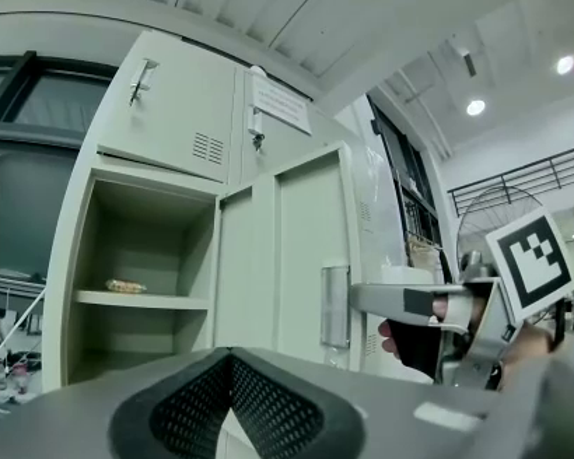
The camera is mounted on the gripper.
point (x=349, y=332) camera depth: 22 centimeters
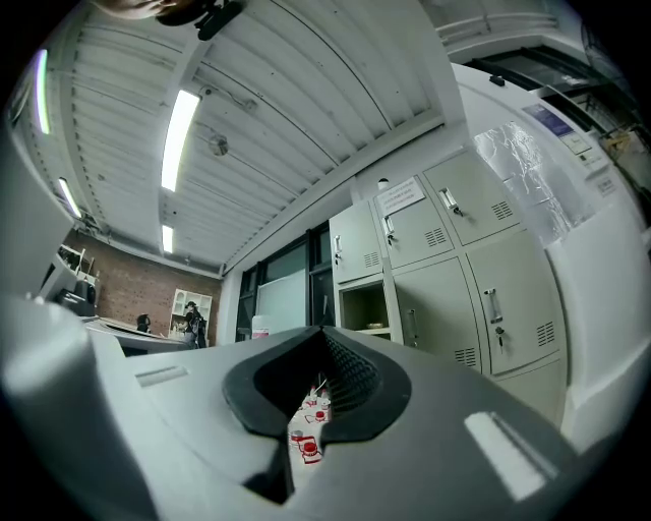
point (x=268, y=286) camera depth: 290 centimeters
